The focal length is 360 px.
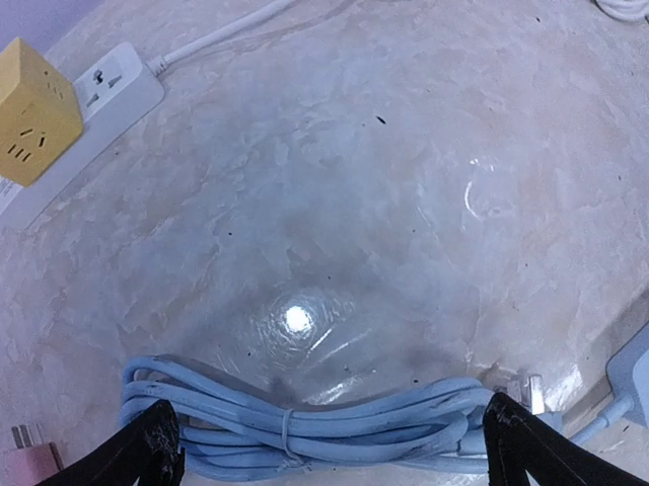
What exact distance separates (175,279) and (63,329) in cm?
9.6

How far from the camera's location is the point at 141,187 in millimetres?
198

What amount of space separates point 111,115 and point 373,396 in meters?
0.225

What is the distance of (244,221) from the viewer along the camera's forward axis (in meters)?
0.184

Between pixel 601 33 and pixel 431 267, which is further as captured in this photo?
pixel 601 33

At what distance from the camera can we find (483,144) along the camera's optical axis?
17.9cm

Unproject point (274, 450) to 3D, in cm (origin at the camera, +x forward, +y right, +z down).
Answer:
(14.0, -2.3, 9.2)

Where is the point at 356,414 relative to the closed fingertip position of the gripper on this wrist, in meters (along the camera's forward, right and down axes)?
(0.040, 0.011, 0.019)

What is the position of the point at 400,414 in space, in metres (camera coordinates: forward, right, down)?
(0.129, 0.030, 0.068)

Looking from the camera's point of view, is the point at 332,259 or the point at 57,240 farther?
the point at 57,240

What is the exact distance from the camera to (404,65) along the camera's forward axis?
196 mm

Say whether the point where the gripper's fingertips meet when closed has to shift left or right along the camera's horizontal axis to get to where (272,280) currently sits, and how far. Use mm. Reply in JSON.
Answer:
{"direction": "left", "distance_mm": 28}

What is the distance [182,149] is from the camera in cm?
20.0

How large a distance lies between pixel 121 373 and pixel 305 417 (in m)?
0.115

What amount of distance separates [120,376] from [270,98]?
18.6 cm

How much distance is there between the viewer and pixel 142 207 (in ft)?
0.638

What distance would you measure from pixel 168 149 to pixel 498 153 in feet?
0.632

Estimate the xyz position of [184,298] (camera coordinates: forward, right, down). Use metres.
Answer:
(0.179, -0.075, 0.029)

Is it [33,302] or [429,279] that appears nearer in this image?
[429,279]

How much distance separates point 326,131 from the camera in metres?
0.191

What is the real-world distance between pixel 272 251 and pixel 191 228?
4.9 centimetres

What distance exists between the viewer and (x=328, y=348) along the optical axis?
0.165 m

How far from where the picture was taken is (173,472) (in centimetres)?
8.7

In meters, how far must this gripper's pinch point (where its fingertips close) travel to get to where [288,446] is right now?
0.052

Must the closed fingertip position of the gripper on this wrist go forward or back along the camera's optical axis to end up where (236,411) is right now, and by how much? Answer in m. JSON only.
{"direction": "forward", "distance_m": 0.046}
